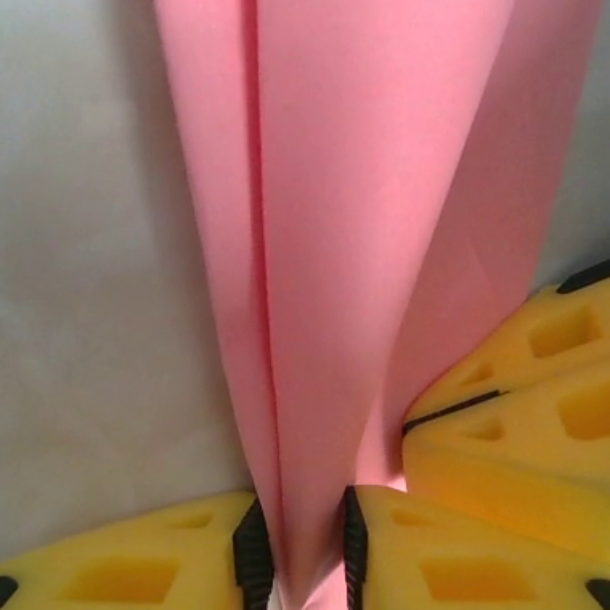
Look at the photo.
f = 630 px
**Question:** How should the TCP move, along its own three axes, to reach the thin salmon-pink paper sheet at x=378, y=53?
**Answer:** 0.9cm right / 6.4cm up / 0.6cm forward

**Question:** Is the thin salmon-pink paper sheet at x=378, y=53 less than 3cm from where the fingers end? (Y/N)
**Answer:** N

